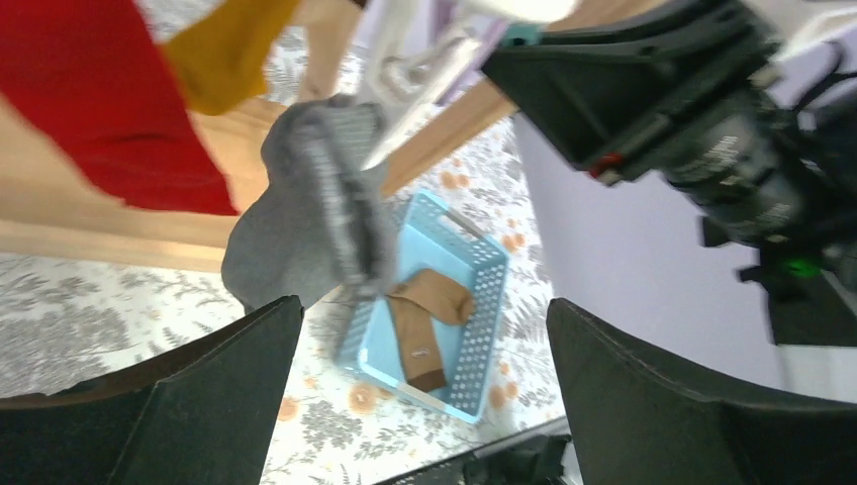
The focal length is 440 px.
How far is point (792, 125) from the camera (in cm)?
22.9
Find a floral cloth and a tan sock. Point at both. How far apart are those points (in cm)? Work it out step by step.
Floral cloth: at (93, 315), depth ≈ 44.3 cm
Tan sock: at (430, 297), depth ≈ 69.7 cm
Difference in the image plane ≈ 34.7 cm
Depth difference = 69.7 − 44.3 = 25.4 cm
Distance = √(difference in the image plane² + depth difference²) = √(34.7² + 25.4²) = 43.0 cm
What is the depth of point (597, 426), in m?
0.104
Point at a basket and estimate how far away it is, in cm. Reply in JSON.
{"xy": [445, 245], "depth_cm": 76.3}
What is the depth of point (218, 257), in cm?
48.9
